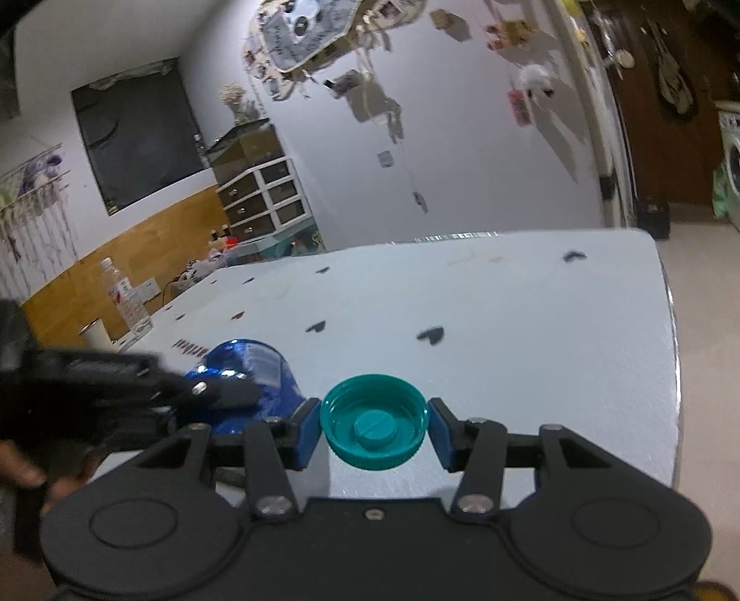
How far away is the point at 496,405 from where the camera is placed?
0.213m

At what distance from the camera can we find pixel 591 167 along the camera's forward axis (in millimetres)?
728

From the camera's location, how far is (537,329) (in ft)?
0.864

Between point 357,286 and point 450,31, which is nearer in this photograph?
point 357,286

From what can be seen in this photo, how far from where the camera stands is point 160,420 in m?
0.123

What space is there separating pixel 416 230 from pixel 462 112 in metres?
0.470

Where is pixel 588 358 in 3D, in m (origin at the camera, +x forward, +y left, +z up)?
(0.211, -0.148, -0.026)

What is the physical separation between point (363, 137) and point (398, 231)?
0.381m

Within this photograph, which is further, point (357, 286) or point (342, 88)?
point (342, 88)

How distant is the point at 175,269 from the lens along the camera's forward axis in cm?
149.1

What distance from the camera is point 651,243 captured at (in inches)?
11.73

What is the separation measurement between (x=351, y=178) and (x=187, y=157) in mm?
1069

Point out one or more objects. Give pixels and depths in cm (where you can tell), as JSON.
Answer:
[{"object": "washing machine", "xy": [731, 162]}, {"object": "clear water bottle", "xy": [127, 301]}, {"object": "pale cup", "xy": [95, 335], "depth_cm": 67.6}, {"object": "teal bottle cap", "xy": [375, 428], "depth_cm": 12.7}, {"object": "white table", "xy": [509, 324], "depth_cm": 28.5}]

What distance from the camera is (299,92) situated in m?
1.112

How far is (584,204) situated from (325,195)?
0.999 m

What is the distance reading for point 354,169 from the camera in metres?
1.204

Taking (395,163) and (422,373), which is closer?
(422,373)

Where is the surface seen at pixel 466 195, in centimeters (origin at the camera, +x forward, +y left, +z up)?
(101.3, -27.8, 39.9)
